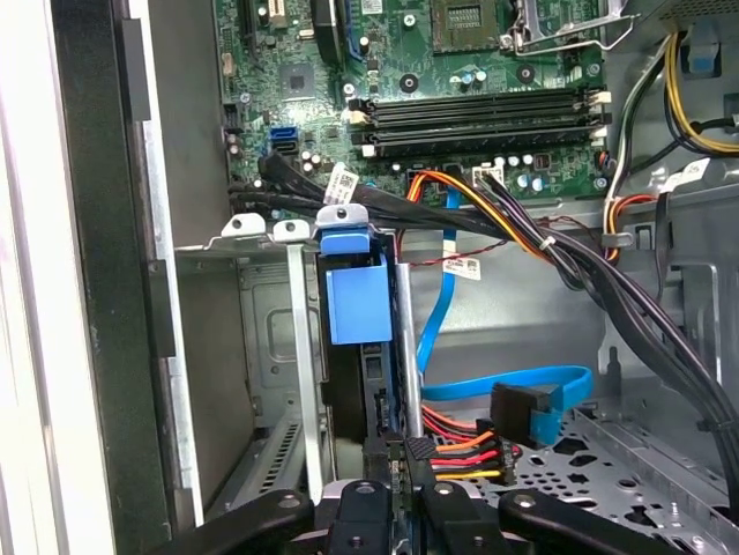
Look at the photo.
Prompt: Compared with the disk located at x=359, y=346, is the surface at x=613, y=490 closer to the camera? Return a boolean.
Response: False

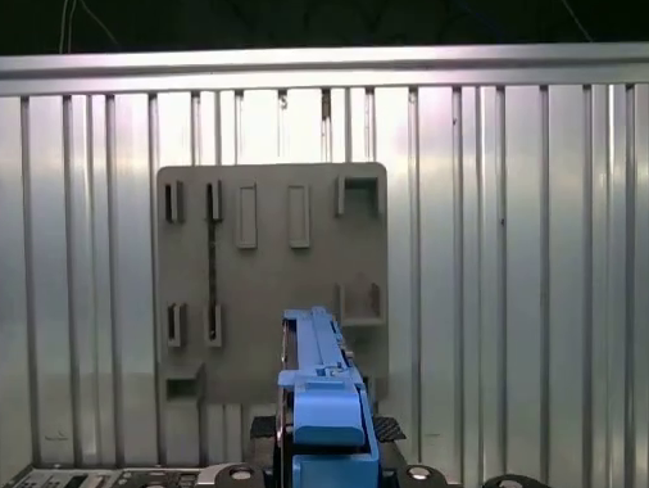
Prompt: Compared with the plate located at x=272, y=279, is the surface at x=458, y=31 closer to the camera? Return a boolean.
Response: False

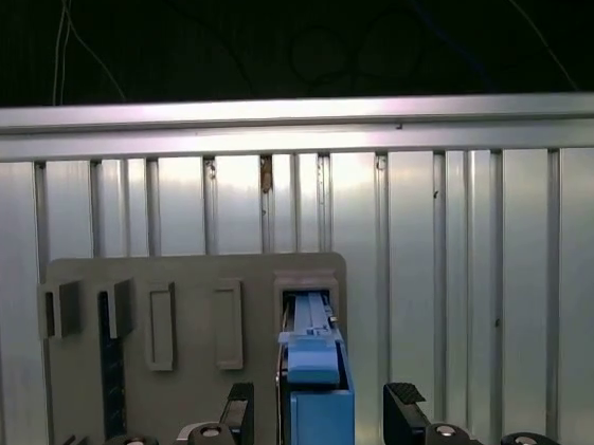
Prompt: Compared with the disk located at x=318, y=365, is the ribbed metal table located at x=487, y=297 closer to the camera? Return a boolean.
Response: False

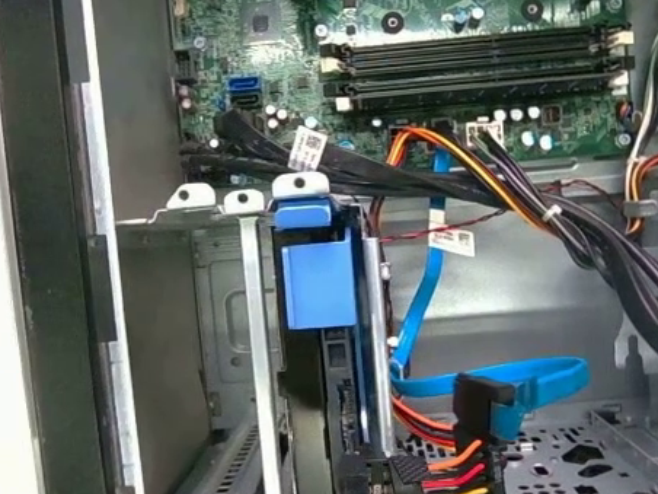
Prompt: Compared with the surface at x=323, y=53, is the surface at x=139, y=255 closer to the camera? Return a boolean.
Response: True

